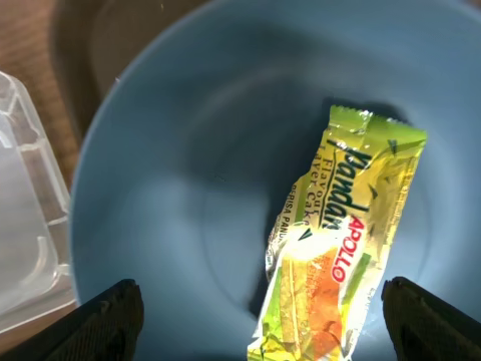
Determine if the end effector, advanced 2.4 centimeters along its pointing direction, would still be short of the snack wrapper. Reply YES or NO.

YES

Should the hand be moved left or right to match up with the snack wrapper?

Right

